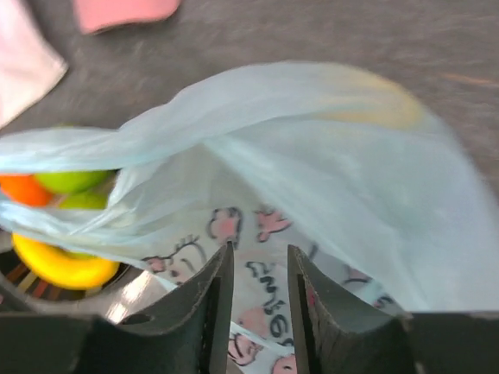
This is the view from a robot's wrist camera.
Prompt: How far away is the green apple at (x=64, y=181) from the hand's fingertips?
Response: Close to 31.7 cm.

